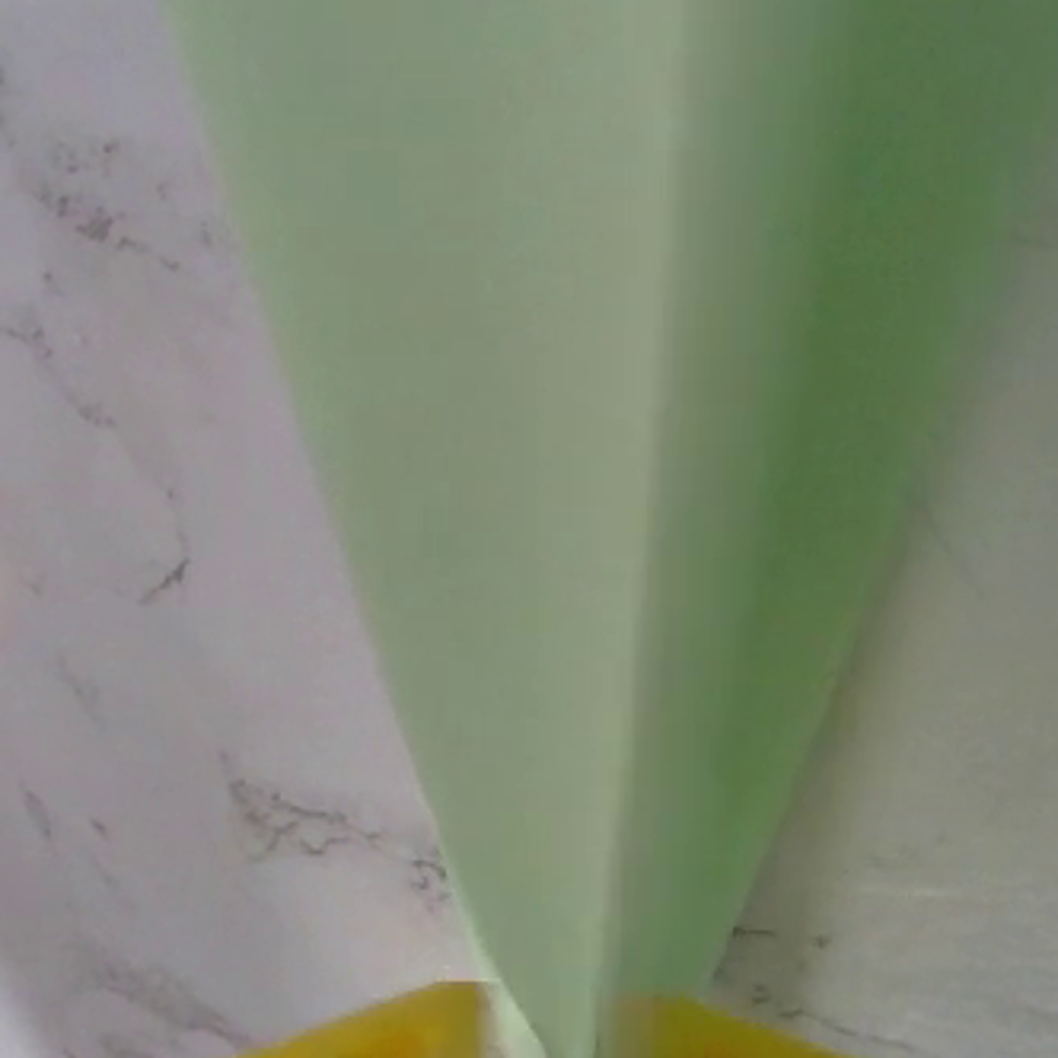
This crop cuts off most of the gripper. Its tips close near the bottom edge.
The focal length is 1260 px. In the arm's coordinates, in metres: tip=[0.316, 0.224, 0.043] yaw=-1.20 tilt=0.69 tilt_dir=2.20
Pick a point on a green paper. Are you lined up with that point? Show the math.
Green paper: pixel (626, 109)
Spot straight below the gripper: (773, 817)
Error right in the picture: about -0.017 m
Error up in the picture: about 0.059 m
Picture right, in the arm's axes = (cos(yaw), sin(yaw)) = (cos(-1.20), sin(-1.20)) = (0.362, -0.932)
Picture up, in the arm's axes = (-sin(yaw), cos(yaw)) = (0.932, 0.362)
Move = error right * picture right + error up * picture up = -0.017 * (0.362, -0.932) + 0.059 * (0.932, 0.362) = (0.049, 0.037) m
New position = tip + move = (0.316, 0.224) + (0.049, 0.037) = (0.365, 0.261) m
Distance to move = sqrt(0.049^2 + 0.037^2) = 0.061 m
Lined up (within 0.02 m)? 0.061 >= 0.02, so no
